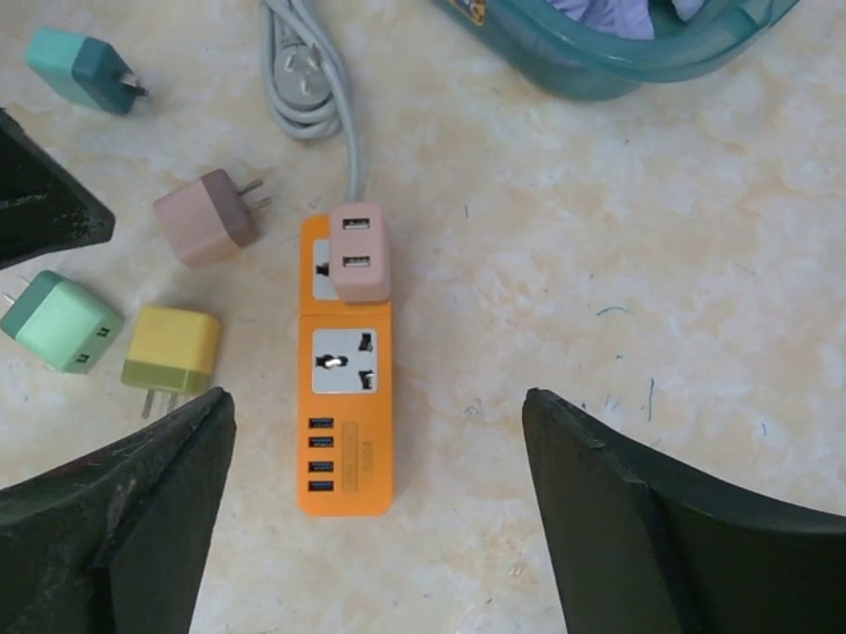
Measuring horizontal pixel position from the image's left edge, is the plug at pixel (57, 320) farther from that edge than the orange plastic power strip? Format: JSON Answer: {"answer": "no"}
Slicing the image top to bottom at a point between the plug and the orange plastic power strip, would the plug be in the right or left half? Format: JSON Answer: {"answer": "left"}
